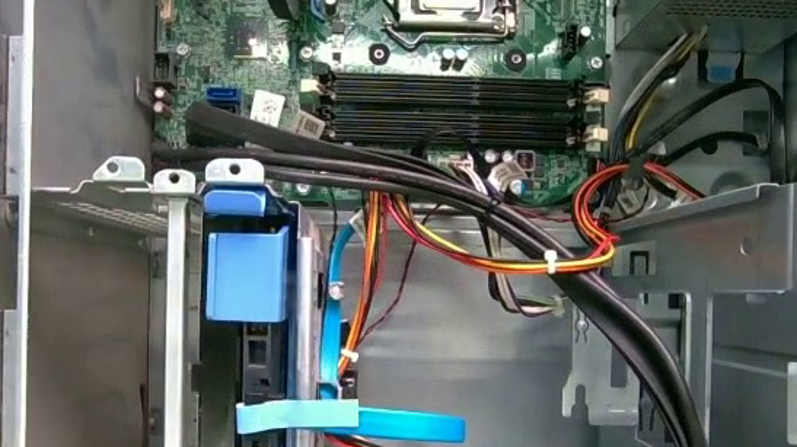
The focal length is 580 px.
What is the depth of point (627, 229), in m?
0.275
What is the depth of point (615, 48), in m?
0.324
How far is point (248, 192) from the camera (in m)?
0.165
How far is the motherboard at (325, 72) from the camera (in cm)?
31.2
